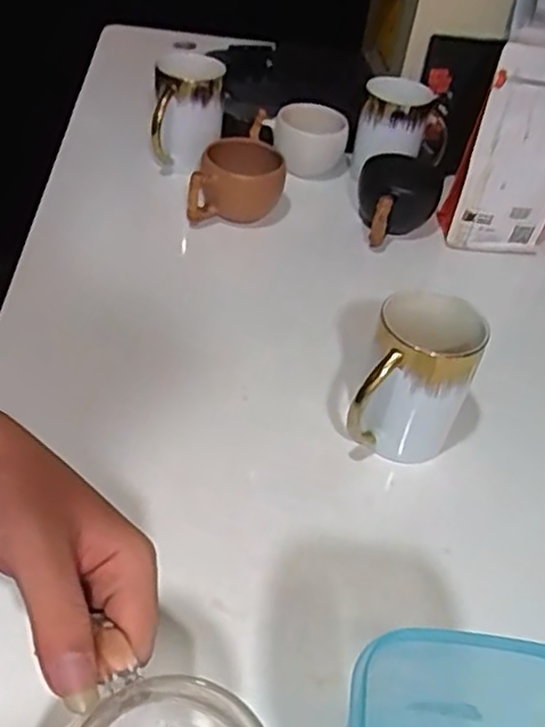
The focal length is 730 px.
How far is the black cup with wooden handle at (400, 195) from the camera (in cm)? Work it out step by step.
Edge pixels: (377, 155), (377, 248)
Real size ≈ 9.5 cm
Apparent size = 248 - 155 = 93 px
Distance from the camera = focal length · real size / apparent size = 730 · 9.5 / 93 = 74.6 cm
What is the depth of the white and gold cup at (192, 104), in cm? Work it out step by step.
Edge pixels: (191, 50), (182, 173)
Real size ≈ 13.2 cm
Apparent size = √((191 - 182)² + (173 - 50)²) = 123 px
Distance from the camera = focal length · real size / apparent size = 730 · 13.2 / 123 = 78.3 cm
